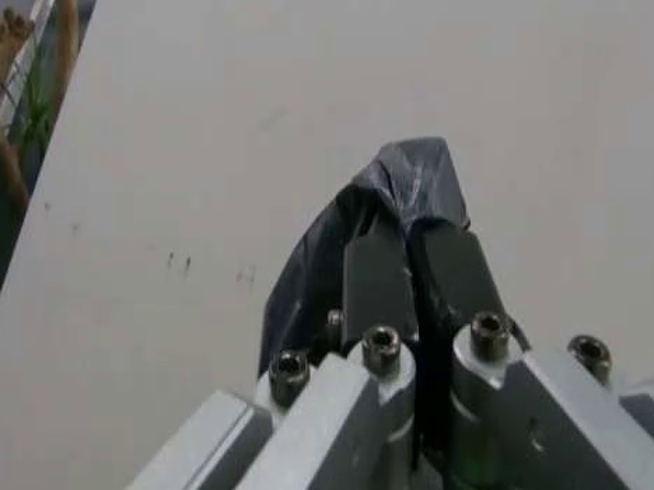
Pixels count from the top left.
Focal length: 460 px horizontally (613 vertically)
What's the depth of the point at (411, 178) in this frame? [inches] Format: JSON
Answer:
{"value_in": 5.1}
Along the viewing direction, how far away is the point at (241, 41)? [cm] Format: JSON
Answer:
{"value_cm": 69.4}
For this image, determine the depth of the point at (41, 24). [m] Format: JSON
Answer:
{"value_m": 1.422}
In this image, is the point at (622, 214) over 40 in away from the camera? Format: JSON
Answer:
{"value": false}
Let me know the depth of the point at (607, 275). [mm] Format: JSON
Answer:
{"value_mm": 462}
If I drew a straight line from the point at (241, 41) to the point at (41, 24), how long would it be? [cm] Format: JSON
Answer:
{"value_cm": 107.9}
